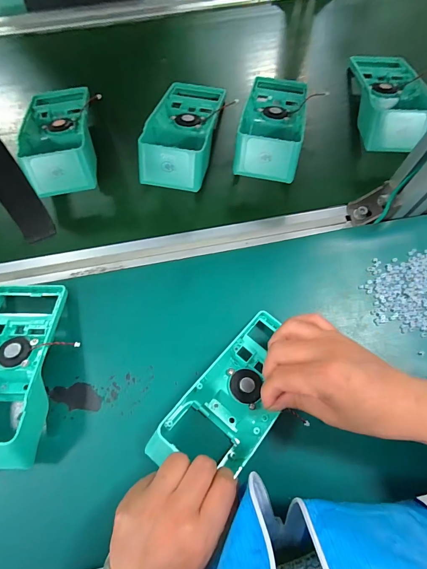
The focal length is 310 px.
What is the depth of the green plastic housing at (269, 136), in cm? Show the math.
Edges: (279, 79), (262, 180)
True size ≈ 13.7 cm
Size in pixels = √((279 - 262)² + (180 - 79)²) = 102 px
Depth = focal length × true size / size in pixels = 310 × 13.7 / 102 = 41.6 cm
